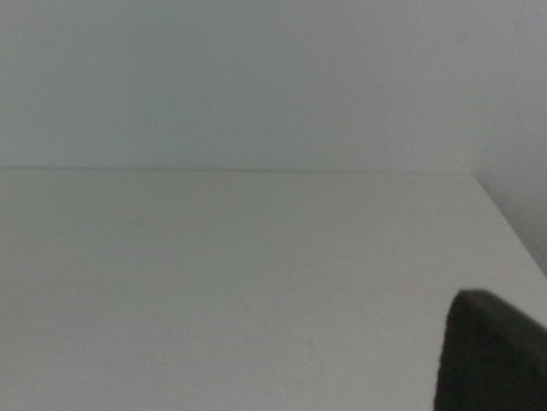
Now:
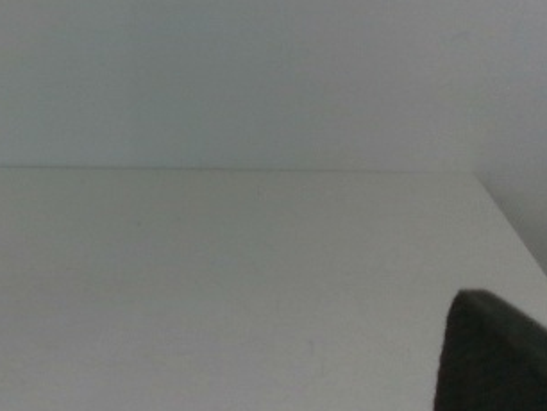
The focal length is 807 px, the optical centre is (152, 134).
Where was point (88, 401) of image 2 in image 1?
[89, 401]
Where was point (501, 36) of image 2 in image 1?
[500, 37]
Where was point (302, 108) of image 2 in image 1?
[302, 109]
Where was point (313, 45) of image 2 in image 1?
[313, 46]
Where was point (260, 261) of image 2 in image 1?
[259, 262]
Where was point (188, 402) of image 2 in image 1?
[188, 403]
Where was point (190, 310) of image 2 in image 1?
[190, 310]
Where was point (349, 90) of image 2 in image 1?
[348, 91]
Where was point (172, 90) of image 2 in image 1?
[172, 91]
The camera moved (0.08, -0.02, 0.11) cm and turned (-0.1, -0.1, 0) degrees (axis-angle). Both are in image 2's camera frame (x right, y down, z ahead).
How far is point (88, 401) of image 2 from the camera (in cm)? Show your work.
Match in image 1: (89, 401)
Lens distortion: small
Without the rotation = (89, 401) rotated by (0.1, 0.1, 0) degrees = (90, 399)
Parallax in x = 90 - 88 = 2 px, too small to triangulate
Depth ≈ 40.1 cm
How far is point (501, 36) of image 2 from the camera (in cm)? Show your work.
Match in image 1: (500, 37)
Lens distortion: small
Without the rotation = (500, 37) rotated by (0.1, 0.1, 0) degrees = (502, 35)
Parallax in x = 502 - 501 = 1 px, too small to triangulate
Depth ≈ 61.2 cm
